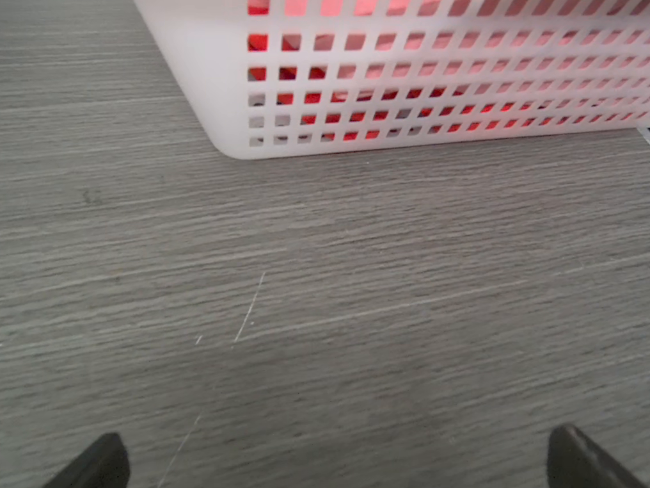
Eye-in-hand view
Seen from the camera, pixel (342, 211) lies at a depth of 19.3 cm.
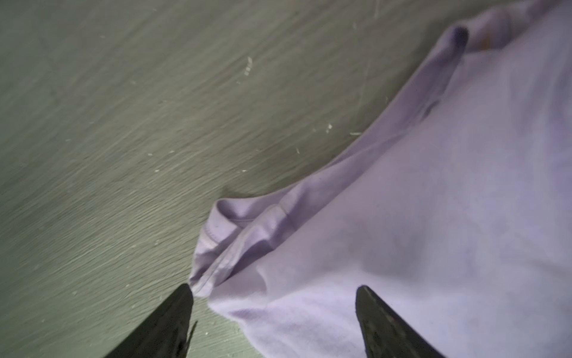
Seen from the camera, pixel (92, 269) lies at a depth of 19.5 cm.
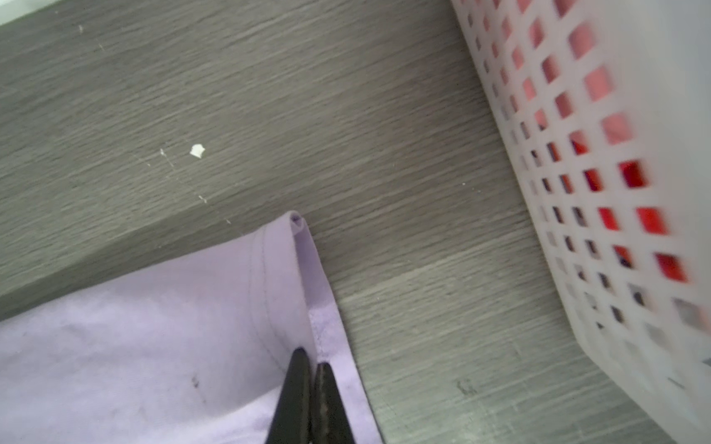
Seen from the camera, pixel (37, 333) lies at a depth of 12.7 cm.
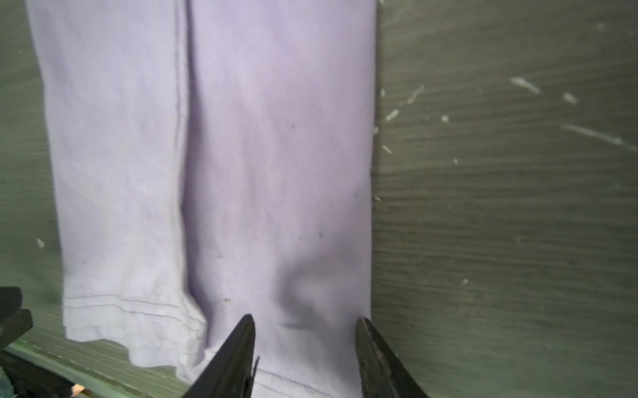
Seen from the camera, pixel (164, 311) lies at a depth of 13.2 cm.
